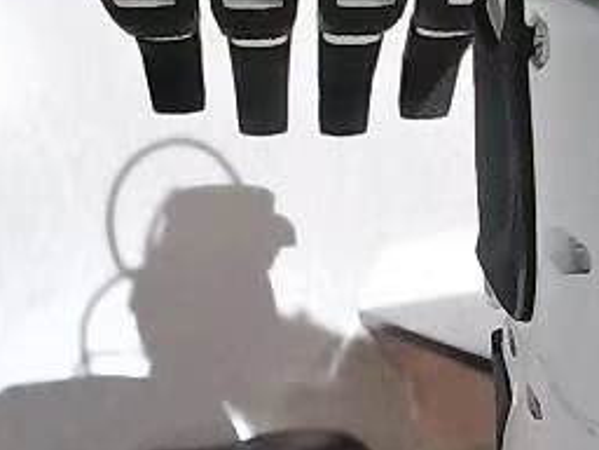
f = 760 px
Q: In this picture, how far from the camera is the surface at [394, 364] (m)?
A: ~0.576 meters
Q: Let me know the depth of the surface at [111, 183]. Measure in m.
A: ~0.564 meters
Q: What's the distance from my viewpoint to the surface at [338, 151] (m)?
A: ~0.595 meters
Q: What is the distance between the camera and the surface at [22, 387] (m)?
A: ~0.533 meters
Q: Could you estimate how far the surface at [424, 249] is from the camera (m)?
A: ~0.594 meters
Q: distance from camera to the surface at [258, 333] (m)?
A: ~0.564 meters
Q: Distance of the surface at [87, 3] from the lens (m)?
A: ~0.584 meters
